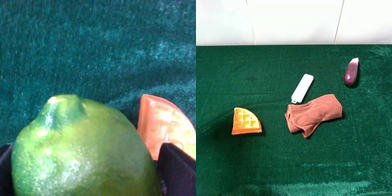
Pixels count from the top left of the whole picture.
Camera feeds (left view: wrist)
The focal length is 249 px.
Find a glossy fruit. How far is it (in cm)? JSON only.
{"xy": [82, 150], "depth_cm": 8.8}
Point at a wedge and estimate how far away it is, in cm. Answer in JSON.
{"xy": [166, 130], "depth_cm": 30.0}
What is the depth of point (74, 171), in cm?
8.6
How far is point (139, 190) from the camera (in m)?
0.095
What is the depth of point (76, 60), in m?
0.294
